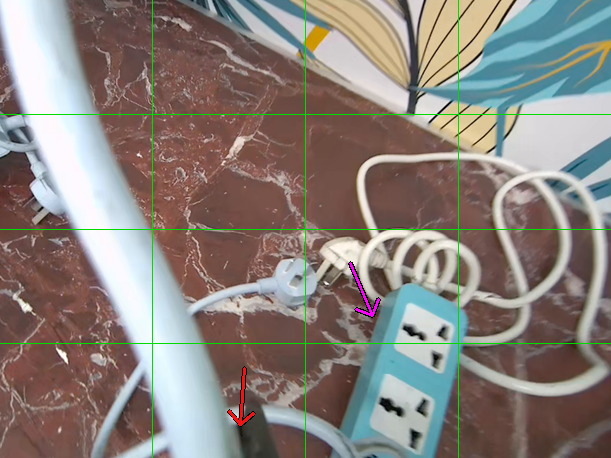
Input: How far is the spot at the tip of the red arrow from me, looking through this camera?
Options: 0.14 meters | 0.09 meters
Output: 0.09 meters
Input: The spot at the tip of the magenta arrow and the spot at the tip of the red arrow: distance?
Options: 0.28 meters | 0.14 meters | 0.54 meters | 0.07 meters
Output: 0.28 meters
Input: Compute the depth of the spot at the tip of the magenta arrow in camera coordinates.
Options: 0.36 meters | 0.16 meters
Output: 0.36 meters
